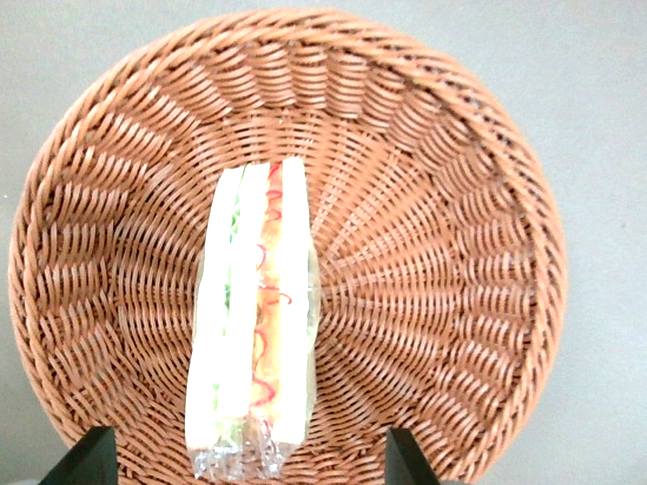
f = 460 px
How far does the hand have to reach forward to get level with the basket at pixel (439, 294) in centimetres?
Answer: around 12.0 centimeters
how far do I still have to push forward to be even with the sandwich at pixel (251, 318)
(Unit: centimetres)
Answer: around 3.8 centimeters
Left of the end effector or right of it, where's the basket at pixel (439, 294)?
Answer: right
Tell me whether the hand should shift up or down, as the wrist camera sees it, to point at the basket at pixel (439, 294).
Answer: up
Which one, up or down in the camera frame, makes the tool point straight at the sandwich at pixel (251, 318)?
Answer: up
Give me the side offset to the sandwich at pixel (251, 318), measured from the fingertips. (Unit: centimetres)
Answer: left by 0.3 centimeters
